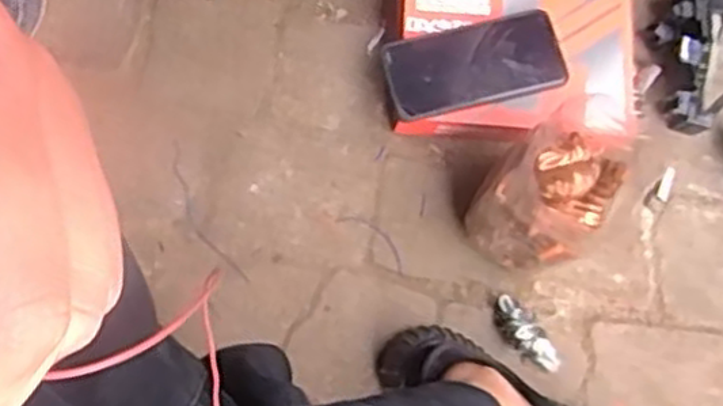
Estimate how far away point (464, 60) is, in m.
0.775
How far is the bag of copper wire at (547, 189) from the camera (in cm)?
73.4
